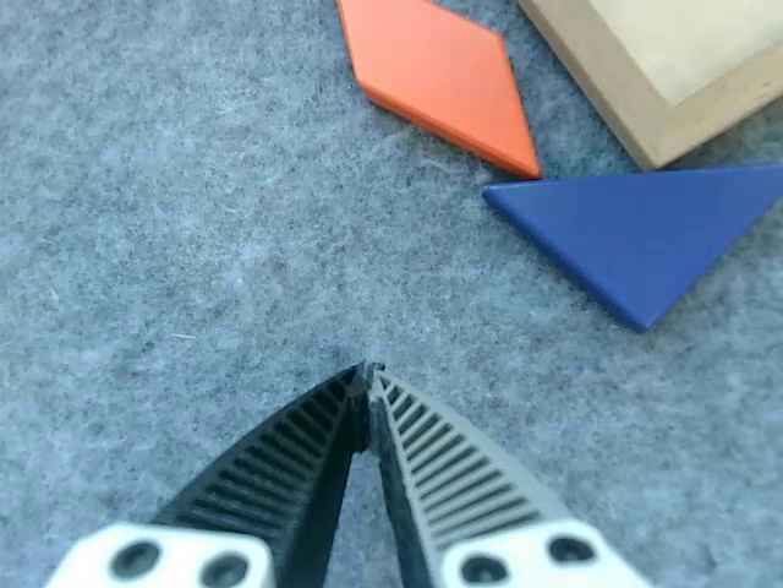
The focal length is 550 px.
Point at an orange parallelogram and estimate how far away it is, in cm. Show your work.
Pixel: (433, 74)
Edges: (420, 125), (472, 22)
Apparent span = sqrt((472 - 420)^2 + (125 - 22)^2) = 115 px
Real span ≈ 2.6 cm
Depth = focal length * real span / apparent span = 550 * 2.6 / 115 = 12.4 cm
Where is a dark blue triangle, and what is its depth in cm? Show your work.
Pixel: (647, 233)
Edges: (632, 174), (644, 331)
Apparent span = sqrt((644 - 632)^2 + (331 - 174)^2) = 157 px
Real span ≈ 3.4 cm
Depth = focal length * real span / apparent span = 550 * 3.4 / 157 = 11.9 cm
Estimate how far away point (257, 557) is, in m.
0.070
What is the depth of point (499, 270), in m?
0.133
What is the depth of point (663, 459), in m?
0.124
